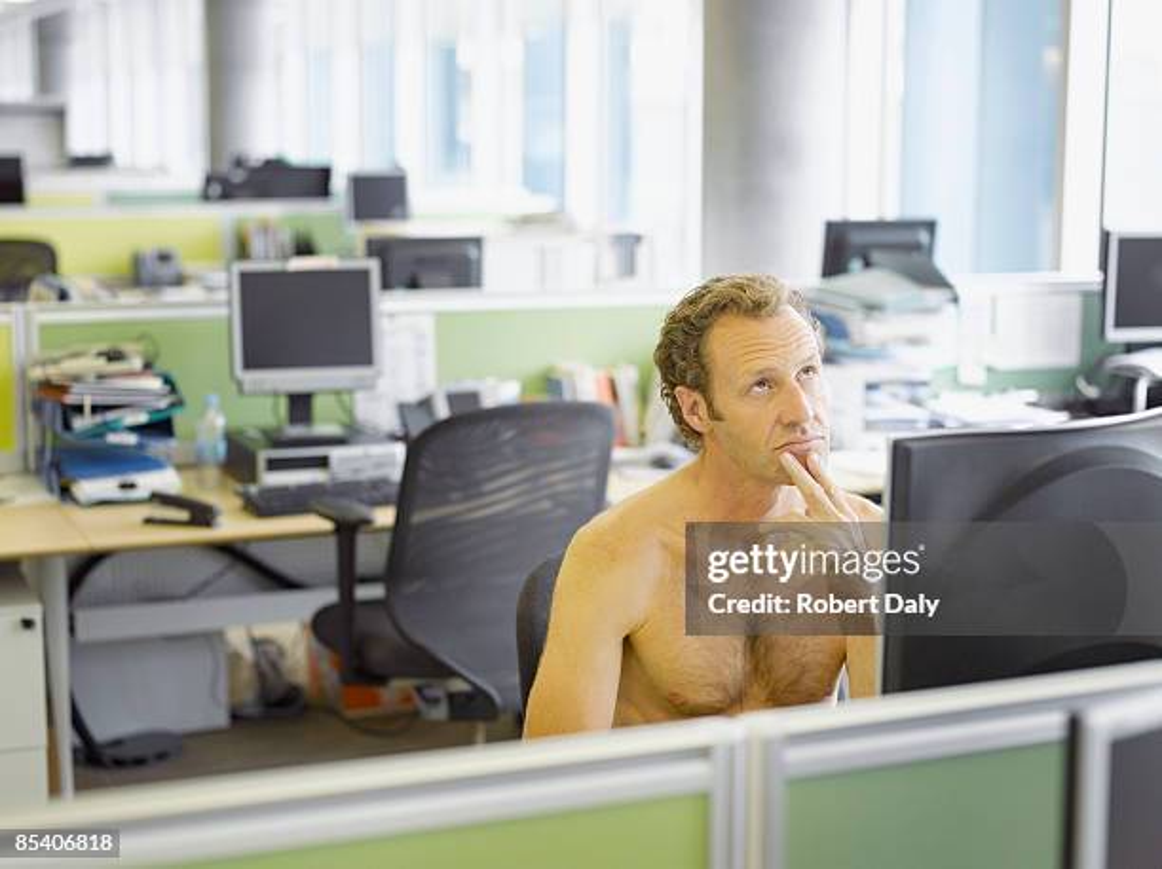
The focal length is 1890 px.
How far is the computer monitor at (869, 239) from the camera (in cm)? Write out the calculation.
Endpoints: (822, 248), (934, 247)
Real span ≈ 32.0 cm
Apparent span = √((934 − 822)² + (248 − 247)²) = 112 px
Depth = focal length × real span ÷ apparent span = 1890 × 32.0 ÷ 112 = 540.0 cm
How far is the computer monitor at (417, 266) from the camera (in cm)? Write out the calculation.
Endpoints: (367, 256), (483, 256)
Real span ≈ 38.7 cm
Apparent span = 483 − 367 = 116 px
Depth = focal length × real span ÷ apparent span = 1890 × 38.7 ÷ 116 = 630.5 cm
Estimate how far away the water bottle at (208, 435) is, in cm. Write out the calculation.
Endpoints: (211, 393), (209, 488)
Real span ≈ 22.5 cm
Apparent span = √((211 − 209)² + (488 − 393)²) = 95 px
Depth = focal length × real span ÷ apparent span = 1890 × 22.5 ÷ 95 = 447.6 cm
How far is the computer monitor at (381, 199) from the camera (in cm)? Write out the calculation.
Endpoints: (347, 196), (408, 196)
Real span ≈ 28.4 cm
Apparent span = 408 − 347 = 61 px
Depth = focal length × real span ÷ apparent span = 1890 × 28.4 ÷ 61 = 879.9 cm
